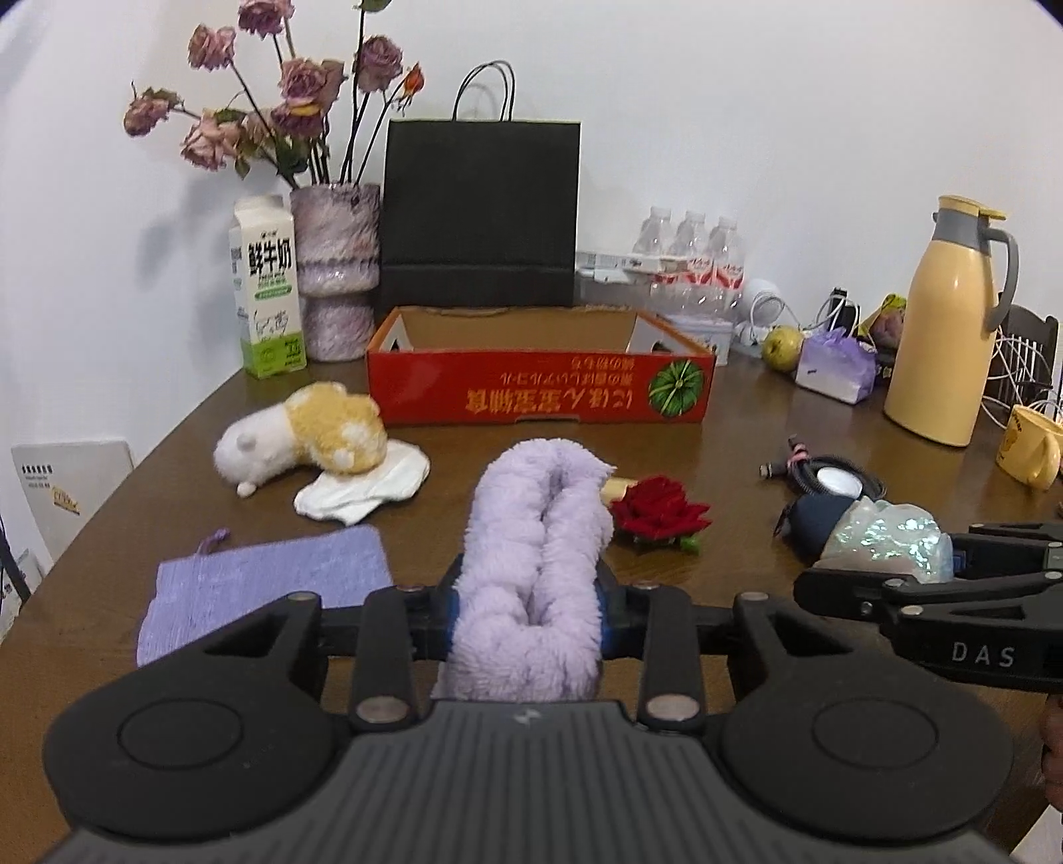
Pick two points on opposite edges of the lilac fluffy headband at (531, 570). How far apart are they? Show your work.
Physical size ≈ 3.3 cm
Endpoints: (462, 564), (597, 577)
Size in pixels = √((597 − 462)² + (577 − 564)²) = 136 px
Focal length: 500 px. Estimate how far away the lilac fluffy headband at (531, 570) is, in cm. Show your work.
Depth = focal length × physical size ÷ size in pixels = 500 × 3.3 ÷ 136 = 12.1 cm
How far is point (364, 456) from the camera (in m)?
0.327
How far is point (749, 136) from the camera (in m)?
0.664
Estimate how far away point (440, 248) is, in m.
0.594
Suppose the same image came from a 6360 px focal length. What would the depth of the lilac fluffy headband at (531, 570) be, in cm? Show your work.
Depth = focal length × physical size ÷ size in pixels = 6360 × 3.3 ÷ 136 = 154.3 cm
